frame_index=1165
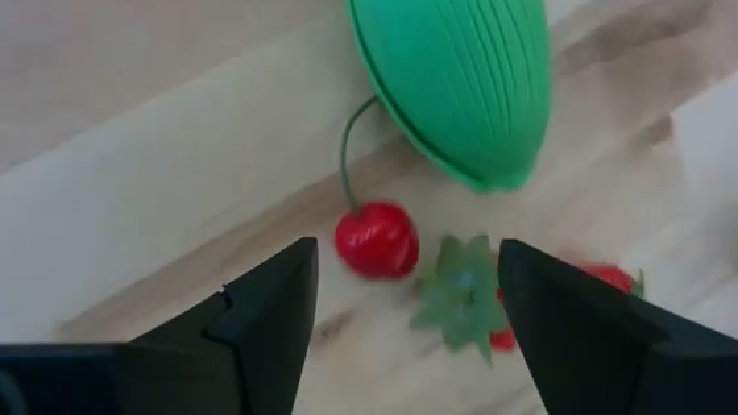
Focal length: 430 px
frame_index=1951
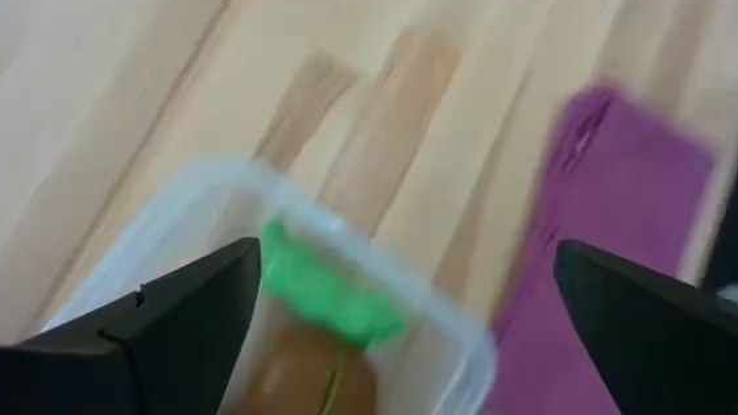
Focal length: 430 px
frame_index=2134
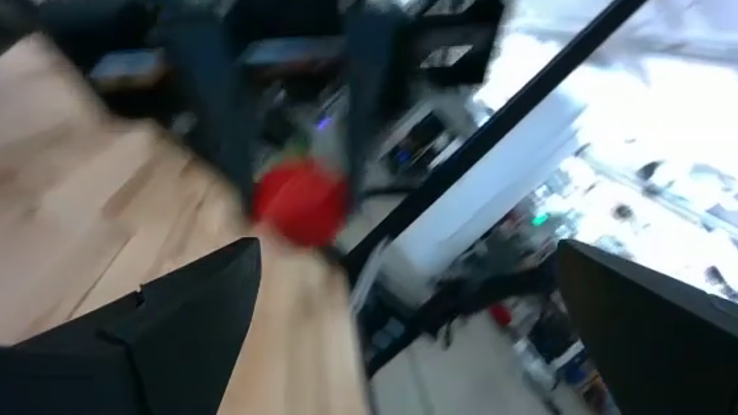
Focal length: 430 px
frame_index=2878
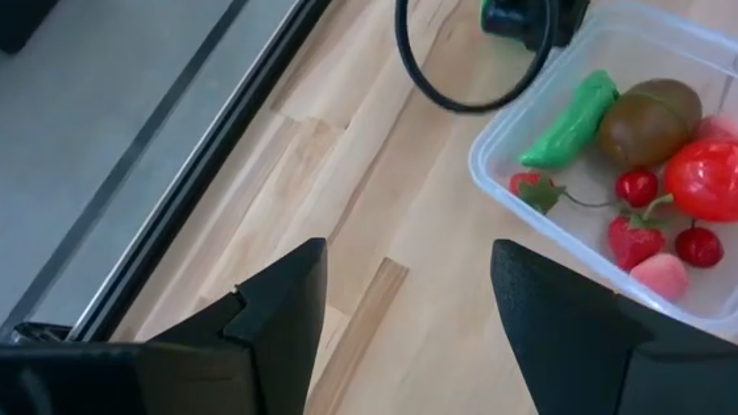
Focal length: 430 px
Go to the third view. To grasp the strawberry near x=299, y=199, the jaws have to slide left.
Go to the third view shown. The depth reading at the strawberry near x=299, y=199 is 12 cm.
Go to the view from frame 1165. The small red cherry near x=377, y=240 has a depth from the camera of 13 cm.
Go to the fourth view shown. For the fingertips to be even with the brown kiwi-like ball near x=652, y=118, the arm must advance 18 cm.
